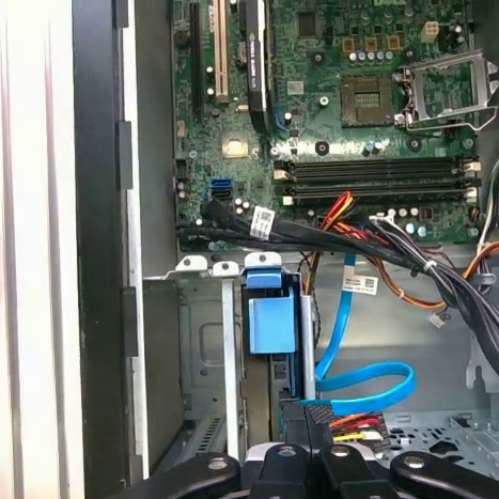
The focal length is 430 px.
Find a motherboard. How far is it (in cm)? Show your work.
Location: (298, 95)
Endpoints: (175, 121), (469, 121)
Span in the image = 469 - 175 = 294 px
Actual span ≈ 23.6 cm
Distance = focal length * actual span / span in the image = 430 * 23.6 / 294 = 34.5 cm
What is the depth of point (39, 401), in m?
0.37
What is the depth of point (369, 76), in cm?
34.7
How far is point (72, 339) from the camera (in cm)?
36.6
